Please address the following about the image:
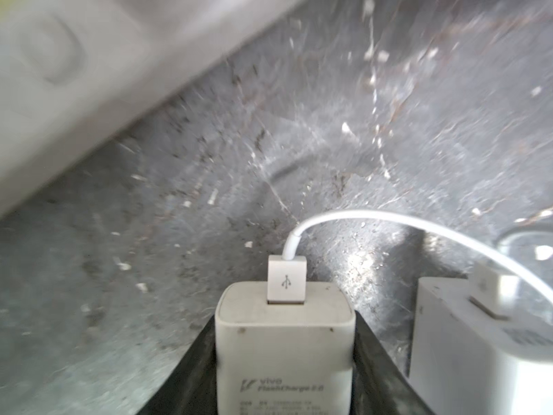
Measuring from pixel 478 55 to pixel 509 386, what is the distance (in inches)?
4.41

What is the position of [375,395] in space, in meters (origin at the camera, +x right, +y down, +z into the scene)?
(0.029, 0.050, 0.067)

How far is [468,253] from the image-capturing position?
0.104 meters

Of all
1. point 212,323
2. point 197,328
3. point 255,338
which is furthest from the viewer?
point 197,328

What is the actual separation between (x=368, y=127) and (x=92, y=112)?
0.105 metres

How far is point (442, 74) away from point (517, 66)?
0.105 ft

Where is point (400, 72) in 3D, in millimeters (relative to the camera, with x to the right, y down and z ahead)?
(53, -54, 95)

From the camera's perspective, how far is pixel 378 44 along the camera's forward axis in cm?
9.4

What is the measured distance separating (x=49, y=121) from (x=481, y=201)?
170 mm

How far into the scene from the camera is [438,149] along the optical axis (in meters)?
0.099

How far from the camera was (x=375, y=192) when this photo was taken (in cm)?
10.3

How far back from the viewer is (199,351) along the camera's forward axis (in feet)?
0.254

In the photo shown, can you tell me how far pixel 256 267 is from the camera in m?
0.111

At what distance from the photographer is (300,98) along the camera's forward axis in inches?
3.91

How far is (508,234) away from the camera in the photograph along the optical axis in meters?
0.102

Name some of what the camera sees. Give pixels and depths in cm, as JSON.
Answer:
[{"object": "white charger", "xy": [284, 362], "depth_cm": 7.2}]

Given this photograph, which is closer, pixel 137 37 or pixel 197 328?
pixel 137 37

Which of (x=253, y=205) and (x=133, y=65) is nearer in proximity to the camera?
(x=133, y=65)
